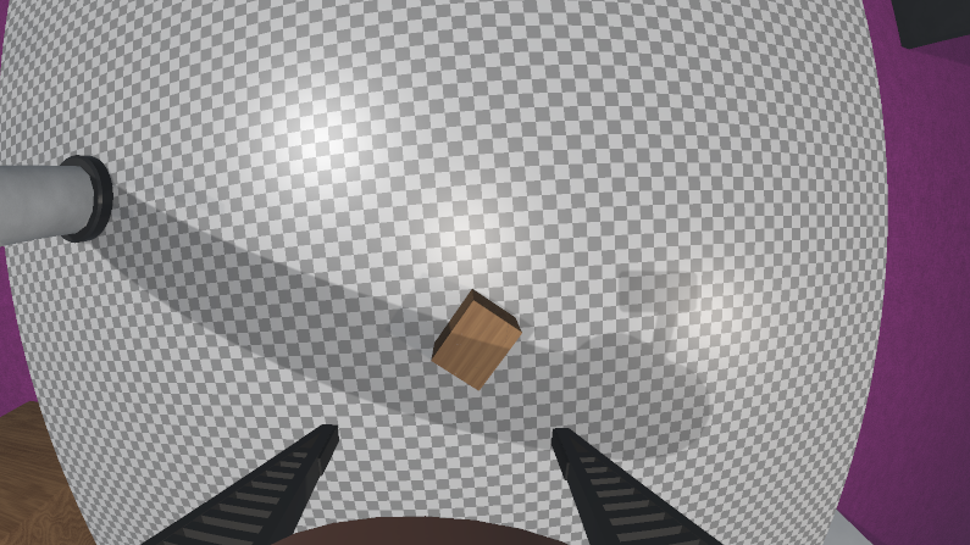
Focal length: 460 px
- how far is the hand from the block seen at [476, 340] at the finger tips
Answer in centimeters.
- 18.8 centimeters
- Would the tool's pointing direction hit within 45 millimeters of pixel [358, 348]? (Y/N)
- N
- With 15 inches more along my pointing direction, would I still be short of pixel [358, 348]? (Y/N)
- N
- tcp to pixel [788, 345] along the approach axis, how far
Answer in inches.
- 9.1 inches
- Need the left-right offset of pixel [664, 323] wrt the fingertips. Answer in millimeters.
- right by 189 millimeters
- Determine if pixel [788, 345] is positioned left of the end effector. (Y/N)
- N
